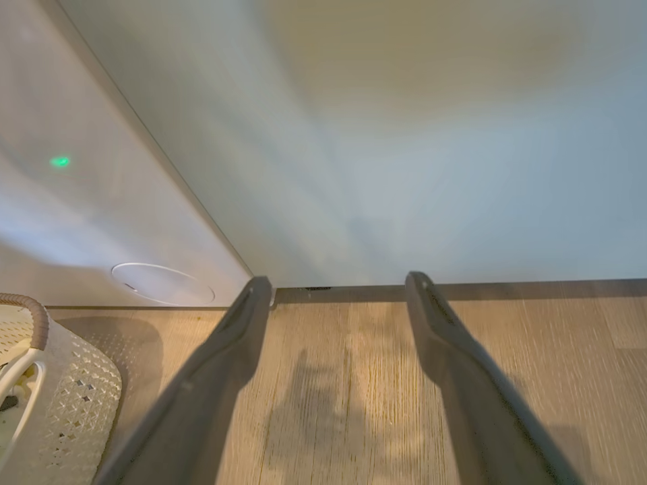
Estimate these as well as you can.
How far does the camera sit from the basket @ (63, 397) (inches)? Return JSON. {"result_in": 12.9}
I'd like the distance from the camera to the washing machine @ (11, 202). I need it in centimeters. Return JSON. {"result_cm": 27.2}
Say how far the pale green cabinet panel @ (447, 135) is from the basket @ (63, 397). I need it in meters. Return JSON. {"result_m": 0.420}
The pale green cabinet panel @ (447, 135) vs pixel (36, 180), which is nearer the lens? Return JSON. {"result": "pale green cabinet panel @ (447, 135)"}
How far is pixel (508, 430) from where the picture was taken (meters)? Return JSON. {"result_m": 0.059}
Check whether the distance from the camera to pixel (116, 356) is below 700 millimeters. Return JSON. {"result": true}
